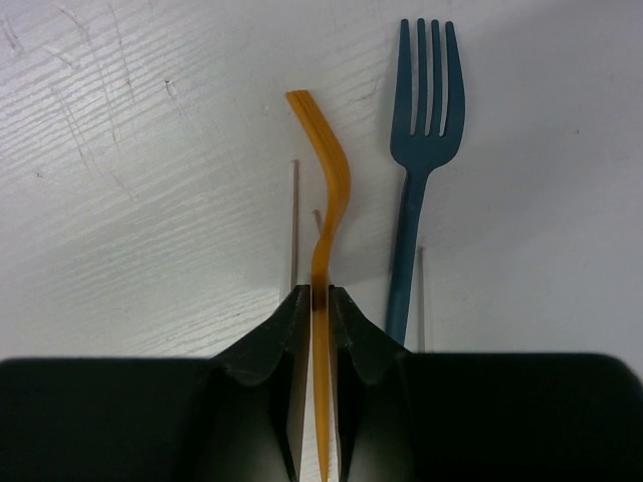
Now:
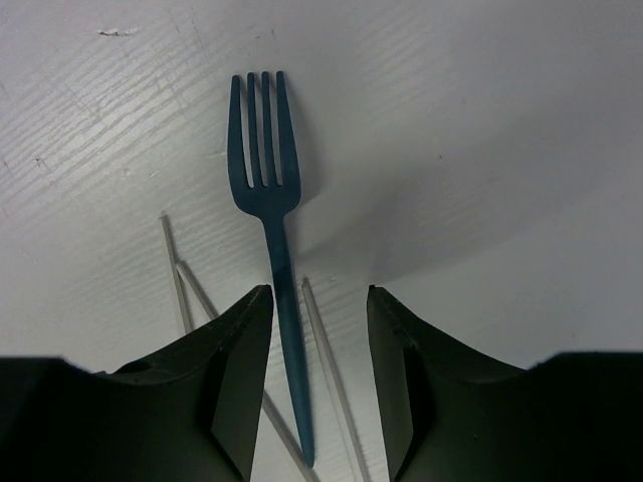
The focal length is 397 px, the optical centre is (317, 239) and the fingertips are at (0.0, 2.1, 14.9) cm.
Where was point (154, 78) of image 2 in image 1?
[318, 9]
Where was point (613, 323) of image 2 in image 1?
out of view
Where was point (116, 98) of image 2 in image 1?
[271, 24]
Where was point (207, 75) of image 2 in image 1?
[374, 15]
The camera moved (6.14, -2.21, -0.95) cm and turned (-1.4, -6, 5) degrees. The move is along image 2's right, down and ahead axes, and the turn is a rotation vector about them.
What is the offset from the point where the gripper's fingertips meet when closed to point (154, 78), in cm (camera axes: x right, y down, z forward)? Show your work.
In image 1: (318, 9)
Lens distortion: small
With the camera's turn undone = (318, 9) rotated by (1.4, 6, -5) degrees = (339, -6)
Parallax in x = 339 - 154 = 185 px
Pixels from centre = 339 - 317 = 22 px
Depth = (focal length · move right - pixels from centre · move ahead) / parallax = (397 · 6.14 - 22 · (-0.95)) / 185 = (2437.58 - (-20.9)) / 185 = 2458.48 / 185 = 13.3 cm
Right of the camera = (x - centre x) · depth / focal length = (154 - 317) · 13.3 / 397 = -5.5 cm
Down from the camera = (y - centre y) · depth / focal length = (78 - 239) · 13.3 / 397 = -5.4 cm
From the fingertips = (right, down, depth) - fingertips = (-5.5, -5.4, 13.3) - (0.0, 2.1, 14.9) = (-5.5, -7.5, -1.6) cm
Is that point where the fingertips would close? no
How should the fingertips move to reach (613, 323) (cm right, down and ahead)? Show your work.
In image 1: out of view, so can't triangulate
Estimated depth ≈ 16.2 cm
Right of the camera = (x - centre x) · depth / focal length = (613 - 317) · 16.2 / 397 = 12.1 cm
Down from the camera = (y - centre y) · depth / focal length = (323 - 239) · 16.2 / 397 = 3.4 cm
From the fingertips = (right, down, depth) - fingertips = (12.1, 3.4, 16.2) - (0.0, 2.1, 14.9) = (12.1, 1.3, 1.3) cm
Is that point where the fingertips would close? no
